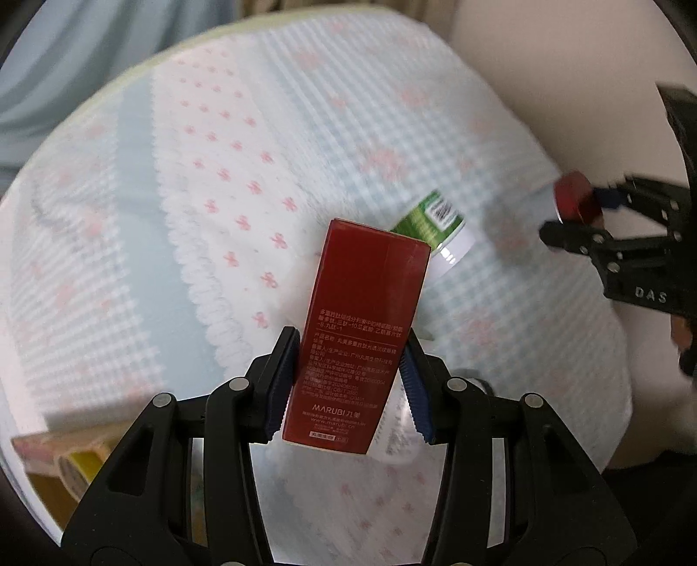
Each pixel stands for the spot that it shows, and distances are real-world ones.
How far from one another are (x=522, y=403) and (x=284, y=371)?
79 mm

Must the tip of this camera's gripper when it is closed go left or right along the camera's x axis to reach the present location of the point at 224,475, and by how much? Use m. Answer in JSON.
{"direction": "left", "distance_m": 0.026}

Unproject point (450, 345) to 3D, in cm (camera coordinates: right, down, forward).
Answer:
(10.2, 7.5, 24.9)

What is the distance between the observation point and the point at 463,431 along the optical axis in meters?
0.05

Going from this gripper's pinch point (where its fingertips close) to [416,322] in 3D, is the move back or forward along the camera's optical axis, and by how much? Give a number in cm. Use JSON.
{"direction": "forward", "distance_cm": 12.2}

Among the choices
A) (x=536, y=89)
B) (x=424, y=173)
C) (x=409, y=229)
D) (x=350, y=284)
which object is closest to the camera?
(x=350, y=284)

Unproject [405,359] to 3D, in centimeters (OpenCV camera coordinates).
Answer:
(2.3, 3.5, 10.1)

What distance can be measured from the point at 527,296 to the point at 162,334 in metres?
0.41

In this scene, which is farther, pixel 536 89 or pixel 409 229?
pixel 536 89

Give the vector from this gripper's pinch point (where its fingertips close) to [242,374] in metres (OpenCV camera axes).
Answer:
(-0.100, 0.063, 0.096)

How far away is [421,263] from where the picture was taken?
3.93 inches

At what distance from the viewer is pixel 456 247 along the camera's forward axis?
214mm

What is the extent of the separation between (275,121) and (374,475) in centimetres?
41.9

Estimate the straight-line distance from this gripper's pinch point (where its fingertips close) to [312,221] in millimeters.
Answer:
164

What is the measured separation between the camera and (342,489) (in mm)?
205

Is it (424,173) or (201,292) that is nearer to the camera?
(201,292)

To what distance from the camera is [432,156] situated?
0.984ft

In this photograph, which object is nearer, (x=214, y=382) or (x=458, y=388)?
(x=458, y=388)

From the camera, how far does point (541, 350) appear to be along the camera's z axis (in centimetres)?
25.3

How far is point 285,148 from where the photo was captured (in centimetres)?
28.3

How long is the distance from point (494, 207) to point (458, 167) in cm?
6.6

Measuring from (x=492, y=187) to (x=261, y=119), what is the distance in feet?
1.01

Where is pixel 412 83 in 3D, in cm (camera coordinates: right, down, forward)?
(9.9, -29.2, 33.5)

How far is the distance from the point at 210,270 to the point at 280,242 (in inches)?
3.08

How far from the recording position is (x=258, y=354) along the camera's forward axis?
0.23m

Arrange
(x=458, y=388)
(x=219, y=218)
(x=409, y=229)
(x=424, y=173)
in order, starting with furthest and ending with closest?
(x=424, y=173), (x=219, y=218), (x=409, y=229), (x=458, y=388)

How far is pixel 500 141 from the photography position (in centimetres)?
32.7
